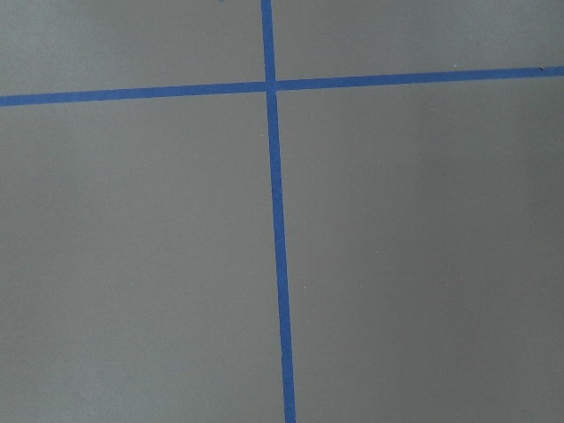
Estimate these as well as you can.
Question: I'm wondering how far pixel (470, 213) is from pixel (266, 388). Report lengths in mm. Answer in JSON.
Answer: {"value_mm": 255}

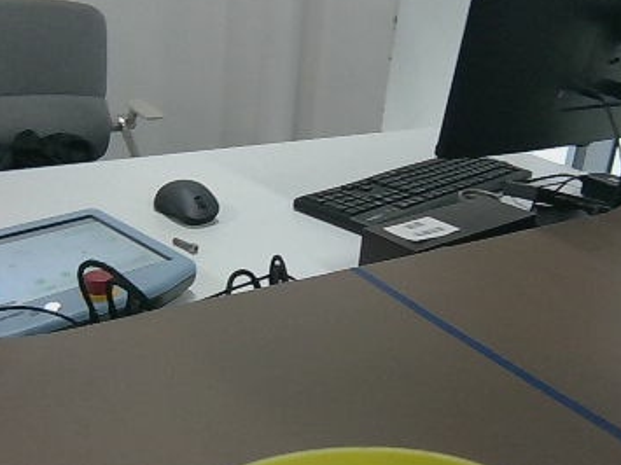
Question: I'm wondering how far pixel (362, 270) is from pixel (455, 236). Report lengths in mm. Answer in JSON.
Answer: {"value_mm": 221}

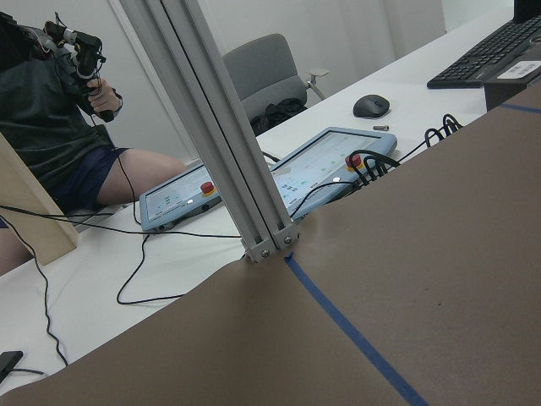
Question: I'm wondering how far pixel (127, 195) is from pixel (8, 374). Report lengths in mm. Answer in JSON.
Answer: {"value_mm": 553}

